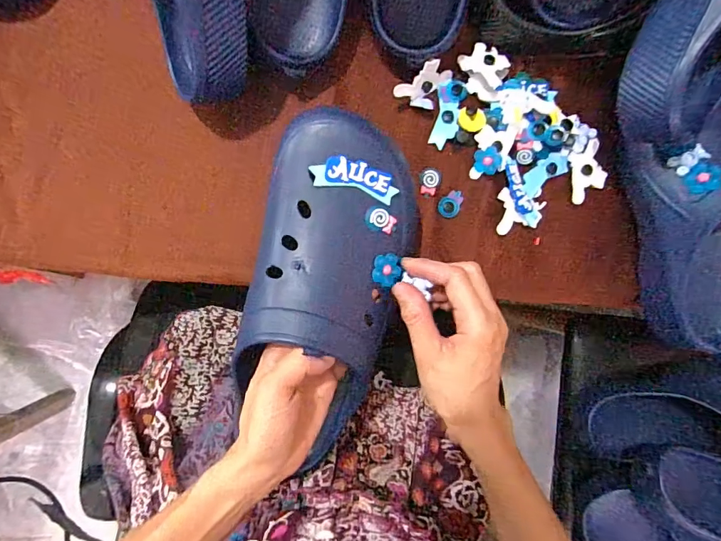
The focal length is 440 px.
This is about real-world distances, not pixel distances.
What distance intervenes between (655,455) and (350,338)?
47.8cm

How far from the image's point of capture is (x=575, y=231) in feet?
1.355

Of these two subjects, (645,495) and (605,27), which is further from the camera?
(645,495)

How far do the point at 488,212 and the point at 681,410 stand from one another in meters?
0.378

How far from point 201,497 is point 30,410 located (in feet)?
2.609

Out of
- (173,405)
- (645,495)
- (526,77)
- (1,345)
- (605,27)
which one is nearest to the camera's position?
(605,27)

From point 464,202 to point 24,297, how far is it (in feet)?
3.355

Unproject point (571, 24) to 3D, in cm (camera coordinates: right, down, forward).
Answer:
(17.8, -20.7, 36.9)

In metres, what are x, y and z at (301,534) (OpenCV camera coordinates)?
(-0.041, 0.184, 0.304)

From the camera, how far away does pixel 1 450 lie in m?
0.949

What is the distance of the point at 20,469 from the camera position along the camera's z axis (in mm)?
958

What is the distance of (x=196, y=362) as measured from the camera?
1.539 ft

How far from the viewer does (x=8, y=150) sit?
363 mm

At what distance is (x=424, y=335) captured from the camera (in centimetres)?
31.3

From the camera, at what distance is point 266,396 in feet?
0.917

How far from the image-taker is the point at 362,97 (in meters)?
0.397

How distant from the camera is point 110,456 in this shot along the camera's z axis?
1.503ft

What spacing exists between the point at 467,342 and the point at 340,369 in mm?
101

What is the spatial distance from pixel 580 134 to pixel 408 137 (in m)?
0.161

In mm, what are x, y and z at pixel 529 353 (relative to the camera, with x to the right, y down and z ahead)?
(421, 206, 1089)

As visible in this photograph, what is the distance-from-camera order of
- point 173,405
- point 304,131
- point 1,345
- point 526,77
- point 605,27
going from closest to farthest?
1. point 304,131
2. point 605,27
3. point 526,77
4. point 173,405
5. point 1,345

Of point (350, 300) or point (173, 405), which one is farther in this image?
point (173, 405)

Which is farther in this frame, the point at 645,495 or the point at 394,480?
the point at 645,495
